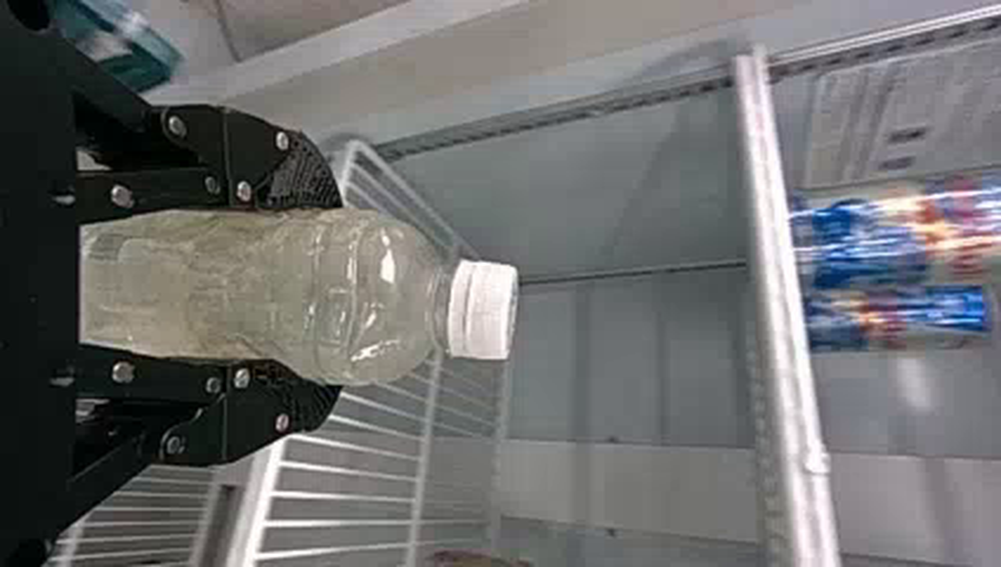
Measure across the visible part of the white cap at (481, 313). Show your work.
True span ≈ 2.8 cm
Edges: (477, 358), (486, 264)
Apparent span = √((486 - 477)² + (358 - 264)²) = 94 px
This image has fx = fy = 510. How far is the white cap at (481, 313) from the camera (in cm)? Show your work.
Distance = focal length × true span / apparent span = 510 × 2.8 / 94 = 15.2 cm
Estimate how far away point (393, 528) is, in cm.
40.7
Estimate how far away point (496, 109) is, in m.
0.363
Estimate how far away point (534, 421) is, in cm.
61.4
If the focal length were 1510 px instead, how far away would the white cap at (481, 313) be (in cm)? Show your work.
Distance = focal length × true span / apparent span = 1510 × 2.8 / 94 = 45.0 cm
